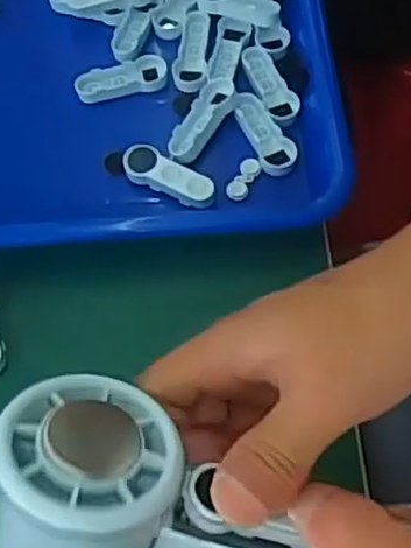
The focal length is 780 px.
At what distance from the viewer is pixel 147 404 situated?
0.255m

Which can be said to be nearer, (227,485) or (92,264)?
(227,485)

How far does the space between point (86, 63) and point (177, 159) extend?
0.079m

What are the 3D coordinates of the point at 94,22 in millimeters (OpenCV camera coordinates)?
(-63, -144, 439)

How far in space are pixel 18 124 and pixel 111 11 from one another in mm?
84

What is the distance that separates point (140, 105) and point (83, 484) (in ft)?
0.809

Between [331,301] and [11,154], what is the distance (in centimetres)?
23.3

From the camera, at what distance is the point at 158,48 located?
428mm

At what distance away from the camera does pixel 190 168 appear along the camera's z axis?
39.3cm

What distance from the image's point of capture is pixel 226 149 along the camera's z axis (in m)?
0.401

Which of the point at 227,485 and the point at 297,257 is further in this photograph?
the point at 297,257

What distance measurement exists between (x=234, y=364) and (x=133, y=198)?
0.164 metres

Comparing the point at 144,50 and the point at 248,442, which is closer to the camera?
the point at 248,442

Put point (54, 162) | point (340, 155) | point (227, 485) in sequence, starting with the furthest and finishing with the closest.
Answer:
1. point (54, 162)
2. point (340, 155)
3. point (227, 485)

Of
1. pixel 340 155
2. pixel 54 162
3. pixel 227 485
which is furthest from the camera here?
pixel 54 162

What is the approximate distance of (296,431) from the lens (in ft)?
0.776

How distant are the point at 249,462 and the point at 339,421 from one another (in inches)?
1.17

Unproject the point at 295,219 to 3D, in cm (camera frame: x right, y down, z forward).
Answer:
(4.2, -2.5, 36.2)

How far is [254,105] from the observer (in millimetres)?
410

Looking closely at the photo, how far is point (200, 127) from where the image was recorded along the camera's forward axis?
400 mm

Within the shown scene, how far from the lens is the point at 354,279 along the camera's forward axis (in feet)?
0.833

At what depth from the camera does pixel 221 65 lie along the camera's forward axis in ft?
1.389

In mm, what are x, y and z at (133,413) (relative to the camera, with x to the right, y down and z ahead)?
(-23, 44, 252)
